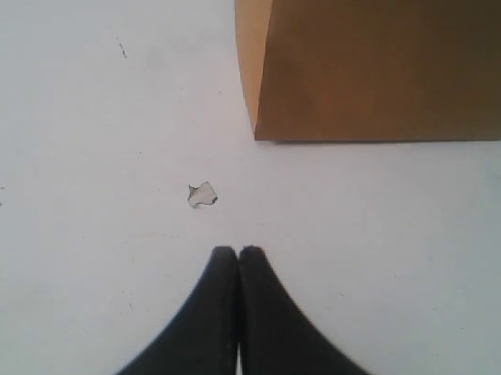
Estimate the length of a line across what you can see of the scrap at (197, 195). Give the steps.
Actual size ≈ 2.1 cm
Edges: (187, 197), (215, 192)
Size in pixels = sqrt((215 - 187)^2 + (197 - 192)^2) = 28 px
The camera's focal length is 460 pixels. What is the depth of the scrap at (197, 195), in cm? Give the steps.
Depth = focal length * actual size / size in pixels = 460 * 2.1 / 28 = 34.5 cm
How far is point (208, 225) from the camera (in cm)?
31.7
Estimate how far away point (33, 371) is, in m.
0.241
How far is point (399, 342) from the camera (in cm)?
25.6
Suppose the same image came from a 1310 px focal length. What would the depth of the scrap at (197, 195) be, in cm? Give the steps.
Depth = focal length * actual size / size in pixels = 1310 * 2.1 / 28 = 98.2 cm
